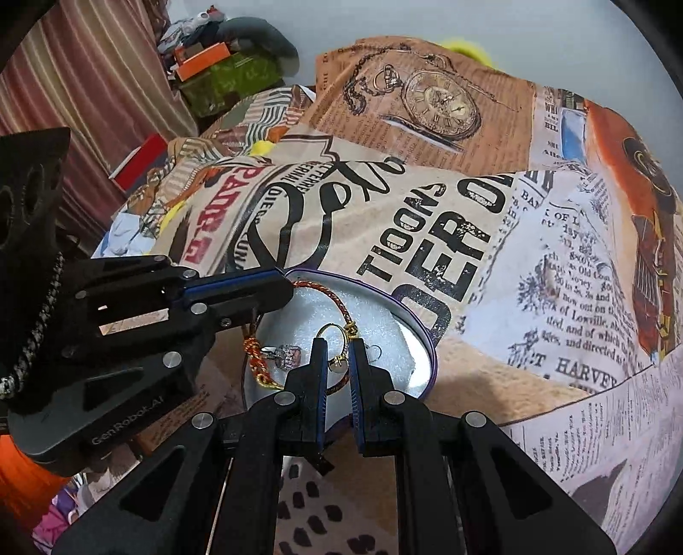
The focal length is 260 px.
Not the pixel distance, the real one: how far is the round purple-rimmed jewelry box at (420,337) from the newspaper-print cloth at (427,205)? Report lengths in millimetres. Number only.
105

Not the pixel distance, the real one: how far is the spot at (471,251) from the spot at (453,225)? Report lengths in millimetres. Number only.
23

Not the pixel distance, the real one: how far is the spot at (539,248) from the spot at (433,130)? Report lengths in millimetres. Number only.
249

Not the pixel distance, the real one: how far is the spot at (321,68) from the spot at (254,257)? Report lengths in millimetres. Number only.
402

Checking: how far is the round purple-rimmed jewelry box at (420,337) from my camera right now? Report lengths in millimetres. Number only.
127

The newspaper-print cloth at (427,205) is less than 100 mm from camera, true?
No.

